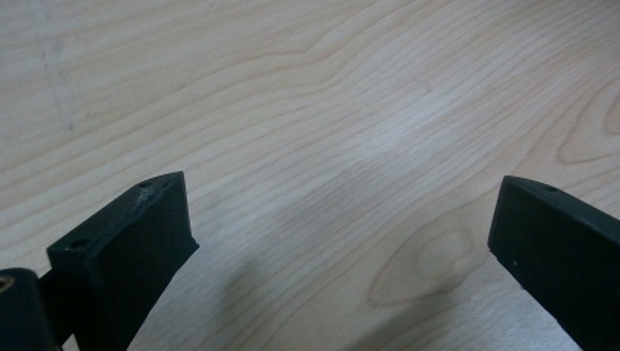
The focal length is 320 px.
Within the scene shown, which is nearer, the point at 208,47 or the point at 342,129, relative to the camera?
the point at 342,129

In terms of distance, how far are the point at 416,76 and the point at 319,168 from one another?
0.071 m

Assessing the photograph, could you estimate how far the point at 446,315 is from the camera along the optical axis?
105mm

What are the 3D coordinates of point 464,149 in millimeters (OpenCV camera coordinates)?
(66, -11, 136)

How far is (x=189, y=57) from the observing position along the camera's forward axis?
172 millimetres

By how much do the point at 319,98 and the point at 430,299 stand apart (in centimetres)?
9.9

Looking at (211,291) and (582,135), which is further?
(582,135)

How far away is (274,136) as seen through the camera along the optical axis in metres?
0.144

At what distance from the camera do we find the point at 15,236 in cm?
12.6

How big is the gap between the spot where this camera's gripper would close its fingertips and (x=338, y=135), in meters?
0.039

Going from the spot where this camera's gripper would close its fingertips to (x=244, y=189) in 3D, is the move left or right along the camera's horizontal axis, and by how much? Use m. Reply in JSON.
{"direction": "left", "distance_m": 0.037}

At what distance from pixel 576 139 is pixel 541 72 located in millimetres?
40

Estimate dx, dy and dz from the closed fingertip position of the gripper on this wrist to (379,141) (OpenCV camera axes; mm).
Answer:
(21, -23, 26)

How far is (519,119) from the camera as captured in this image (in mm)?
142

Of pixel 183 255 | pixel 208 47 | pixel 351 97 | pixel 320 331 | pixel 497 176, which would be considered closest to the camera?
pixel 183 255

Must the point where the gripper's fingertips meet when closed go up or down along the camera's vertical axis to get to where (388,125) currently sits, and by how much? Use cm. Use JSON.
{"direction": "up", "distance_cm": 3.0}

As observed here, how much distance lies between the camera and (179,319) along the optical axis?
0.355ft

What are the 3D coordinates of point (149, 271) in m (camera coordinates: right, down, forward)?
(-0.036, 0.021, 0.071)

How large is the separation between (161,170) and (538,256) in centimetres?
13.6

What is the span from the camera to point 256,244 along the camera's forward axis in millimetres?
120

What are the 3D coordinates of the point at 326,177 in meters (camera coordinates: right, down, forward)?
(0.007, 0.001, 0.132)

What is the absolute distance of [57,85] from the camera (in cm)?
16.6

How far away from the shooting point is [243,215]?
0.413 ft

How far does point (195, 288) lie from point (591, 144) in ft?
0.559

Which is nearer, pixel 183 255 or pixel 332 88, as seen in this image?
pixel 183 255

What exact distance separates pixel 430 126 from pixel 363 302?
8.2 cm

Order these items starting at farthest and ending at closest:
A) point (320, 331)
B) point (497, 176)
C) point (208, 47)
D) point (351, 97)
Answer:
point (208, 47), point (351, 97), point (497, 176), point (320, 331)
